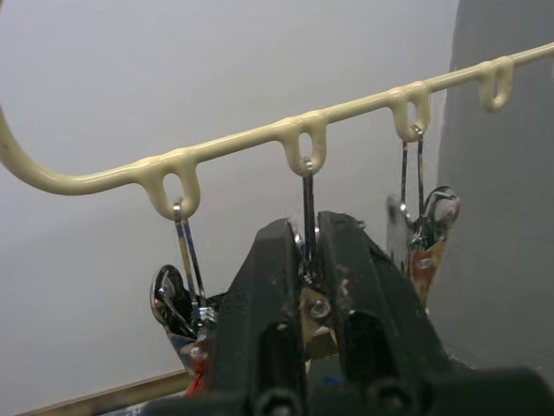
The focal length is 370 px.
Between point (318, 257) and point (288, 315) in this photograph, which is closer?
point (288, 315)

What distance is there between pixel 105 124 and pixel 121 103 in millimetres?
44

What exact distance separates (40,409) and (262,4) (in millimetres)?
932

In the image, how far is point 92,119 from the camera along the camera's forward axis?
2.035 feet

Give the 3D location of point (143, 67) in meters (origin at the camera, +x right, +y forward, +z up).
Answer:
(-0.221, 0.621, 0.234)

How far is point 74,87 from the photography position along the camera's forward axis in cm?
59.4

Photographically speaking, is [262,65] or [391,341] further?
[262,65]

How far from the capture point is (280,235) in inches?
3.73

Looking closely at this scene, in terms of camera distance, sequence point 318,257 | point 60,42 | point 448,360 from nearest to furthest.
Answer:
point 448,360, point 318,257, point 60,42

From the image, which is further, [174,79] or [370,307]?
[174,79]

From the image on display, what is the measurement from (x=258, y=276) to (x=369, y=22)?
2.417 feet

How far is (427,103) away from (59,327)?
811mm

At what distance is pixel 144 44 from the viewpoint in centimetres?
60.1

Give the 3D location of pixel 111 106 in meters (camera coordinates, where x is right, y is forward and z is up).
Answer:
(-0.277, 0.626, 0.170)

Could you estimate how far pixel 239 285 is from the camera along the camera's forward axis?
77 millimetres

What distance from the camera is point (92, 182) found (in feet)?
0.374

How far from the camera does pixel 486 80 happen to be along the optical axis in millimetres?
163

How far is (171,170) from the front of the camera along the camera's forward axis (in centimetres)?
11.6

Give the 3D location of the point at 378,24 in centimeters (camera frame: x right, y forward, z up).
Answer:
(19.3, 70.1, 34.7)

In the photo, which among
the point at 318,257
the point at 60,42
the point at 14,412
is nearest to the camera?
the point at 318,257

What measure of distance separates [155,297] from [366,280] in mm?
88

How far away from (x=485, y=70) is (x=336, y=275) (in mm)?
139

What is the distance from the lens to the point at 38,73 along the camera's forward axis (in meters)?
0.571
